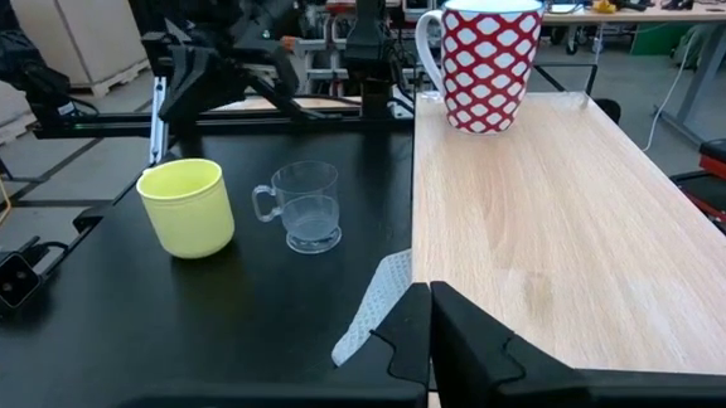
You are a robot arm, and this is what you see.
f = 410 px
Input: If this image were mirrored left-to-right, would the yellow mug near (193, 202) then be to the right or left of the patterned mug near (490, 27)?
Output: Right
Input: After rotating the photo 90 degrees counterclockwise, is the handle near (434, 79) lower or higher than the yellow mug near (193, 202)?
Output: Higher
